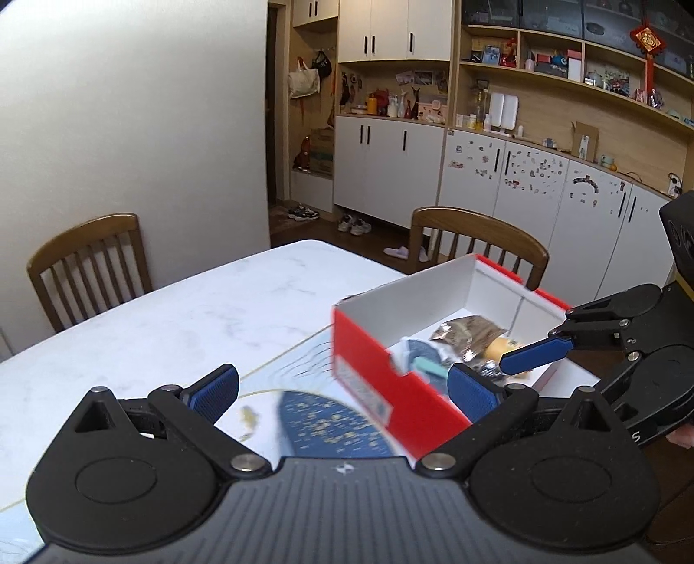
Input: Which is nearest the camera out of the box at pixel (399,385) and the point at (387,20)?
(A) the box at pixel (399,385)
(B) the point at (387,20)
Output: (A)
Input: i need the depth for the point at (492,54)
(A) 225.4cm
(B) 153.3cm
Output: (B)
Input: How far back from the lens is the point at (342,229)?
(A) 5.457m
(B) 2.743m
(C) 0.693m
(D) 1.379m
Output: (B)
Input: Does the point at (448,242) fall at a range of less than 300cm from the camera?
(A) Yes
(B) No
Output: (A)
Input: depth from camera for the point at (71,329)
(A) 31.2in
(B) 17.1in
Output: (B)
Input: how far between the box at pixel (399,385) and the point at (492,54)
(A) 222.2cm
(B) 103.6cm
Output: (A)
